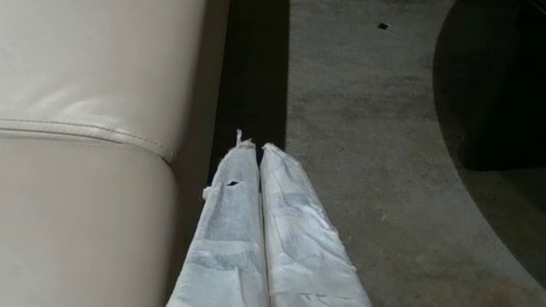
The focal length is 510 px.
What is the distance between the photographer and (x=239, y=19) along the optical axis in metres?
1.094

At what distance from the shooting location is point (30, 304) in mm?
281

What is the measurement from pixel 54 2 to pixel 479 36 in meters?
0.908

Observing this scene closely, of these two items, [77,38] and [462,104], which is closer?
[77,38]

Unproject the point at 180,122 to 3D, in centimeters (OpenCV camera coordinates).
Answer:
(-7.4, -2.4, 39.5)

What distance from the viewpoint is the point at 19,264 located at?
0.296 m

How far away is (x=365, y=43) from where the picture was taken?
1.072m

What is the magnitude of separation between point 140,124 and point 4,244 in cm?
13.0

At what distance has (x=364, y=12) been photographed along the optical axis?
112.9cm

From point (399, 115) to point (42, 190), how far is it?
752 mm

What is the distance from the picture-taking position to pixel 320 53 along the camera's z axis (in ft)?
3.439

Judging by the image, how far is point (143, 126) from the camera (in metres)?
0.375

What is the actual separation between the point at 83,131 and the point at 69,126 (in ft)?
0.039

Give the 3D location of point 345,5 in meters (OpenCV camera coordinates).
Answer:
(0.150, -0.315, 1.136)

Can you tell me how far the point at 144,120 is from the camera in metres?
0.377

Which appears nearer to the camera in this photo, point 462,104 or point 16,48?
point 16,48

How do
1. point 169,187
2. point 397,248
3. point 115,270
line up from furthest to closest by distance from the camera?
point 397,248
point 169,187
point 115,270

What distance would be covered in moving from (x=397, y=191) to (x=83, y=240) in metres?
0.647

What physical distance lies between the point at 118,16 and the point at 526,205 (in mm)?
730

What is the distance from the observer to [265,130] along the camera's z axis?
3.027 ft

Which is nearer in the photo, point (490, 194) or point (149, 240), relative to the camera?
point (149, 240)

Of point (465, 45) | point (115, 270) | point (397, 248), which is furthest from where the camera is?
point (465, 45)

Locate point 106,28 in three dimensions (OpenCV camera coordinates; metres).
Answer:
(-0.141, -0.105, 0.420)
